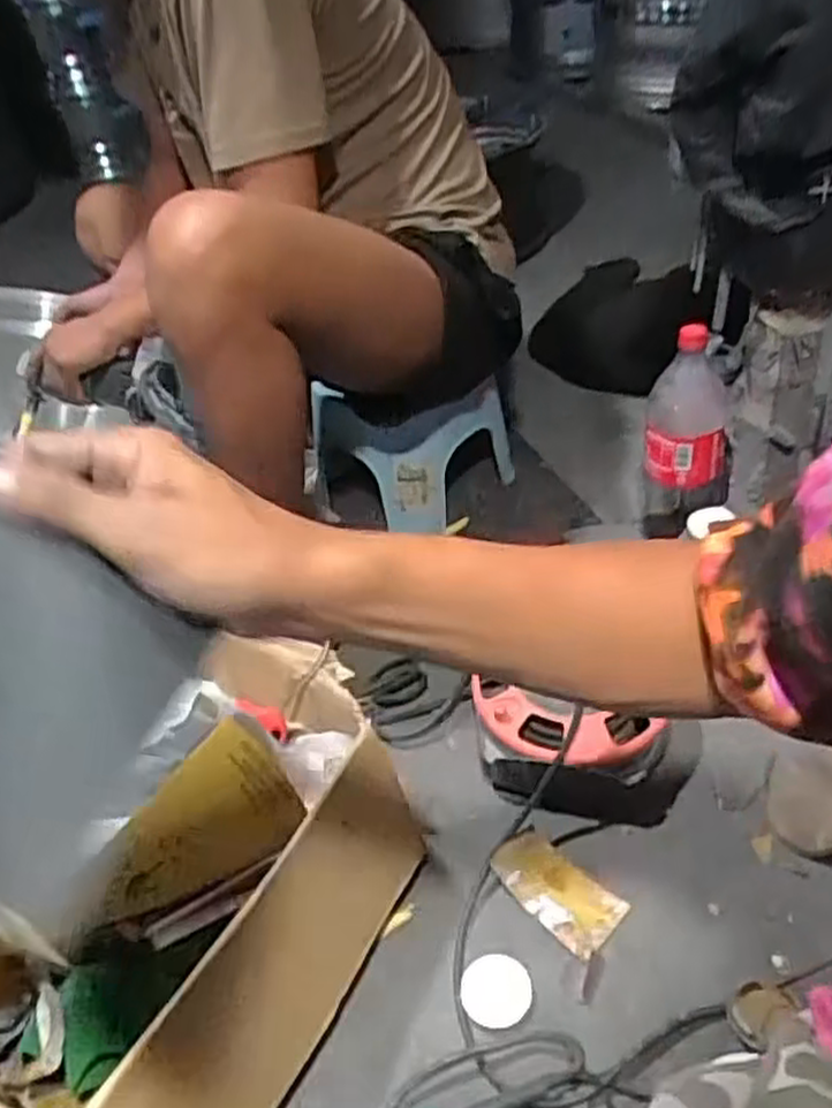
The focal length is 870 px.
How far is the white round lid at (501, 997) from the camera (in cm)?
73.3
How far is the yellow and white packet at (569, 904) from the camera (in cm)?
79.8
